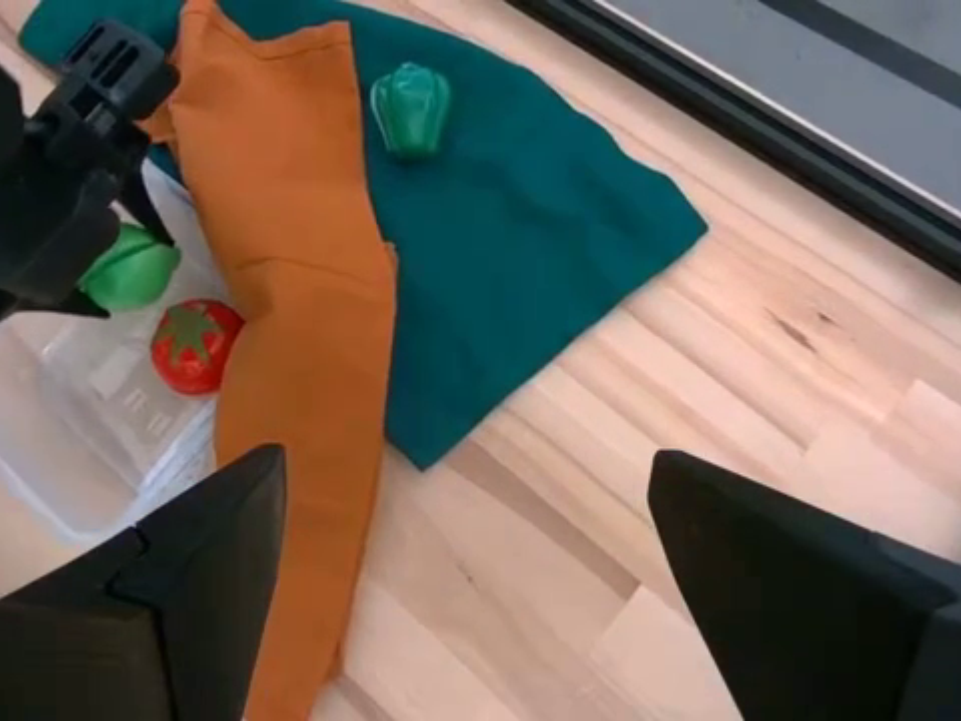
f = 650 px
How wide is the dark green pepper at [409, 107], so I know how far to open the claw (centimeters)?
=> around 4.8 centimeters
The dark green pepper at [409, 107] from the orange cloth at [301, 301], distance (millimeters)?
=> around 156 millimeters
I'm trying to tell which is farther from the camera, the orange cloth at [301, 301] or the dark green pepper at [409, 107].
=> the dark green pepper
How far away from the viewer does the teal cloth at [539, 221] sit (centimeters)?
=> around 39.5 centimeters
